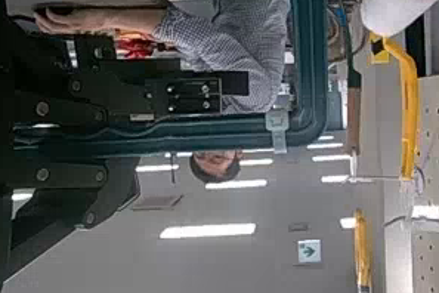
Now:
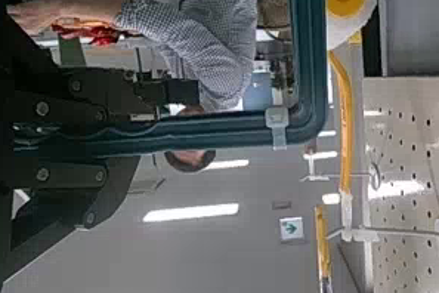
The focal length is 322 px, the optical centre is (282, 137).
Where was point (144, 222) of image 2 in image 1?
[160, 239]
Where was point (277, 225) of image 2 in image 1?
[294, 247]
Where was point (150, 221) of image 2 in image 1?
[166, 237]
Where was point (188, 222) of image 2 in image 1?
[204, 240]
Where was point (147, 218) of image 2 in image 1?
[163, 235]
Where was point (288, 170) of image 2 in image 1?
[307, 193]
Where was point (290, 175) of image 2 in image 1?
[309, 197]
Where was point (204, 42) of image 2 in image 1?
[236, 55]
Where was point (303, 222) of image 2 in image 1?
[321, 245]
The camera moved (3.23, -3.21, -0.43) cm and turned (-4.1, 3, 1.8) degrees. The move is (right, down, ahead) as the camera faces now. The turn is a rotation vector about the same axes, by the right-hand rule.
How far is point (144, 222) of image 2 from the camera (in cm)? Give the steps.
Same point in image 1: (160, 239)
Lens distortion: small
With the camera's turn undone = (160, 239) rotated by (4.1, -3, -1.8) degrees = (146, 220)
Parallax in x = 146 - 144 = 2 px, too small to triangulate
Depth by eye ≈ 363.9 cm
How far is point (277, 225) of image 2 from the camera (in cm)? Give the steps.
Same point in image 1: (294, 247)
Lens distortion: small
With the camera's turn undone = (294, 247) rotated by (4.1, -3, -1.8) degrees = (280, 222)
Parallax in x = 280 - 277 = 3 px, too small to triangulate
Depth by eye ≈ 344.4 cm
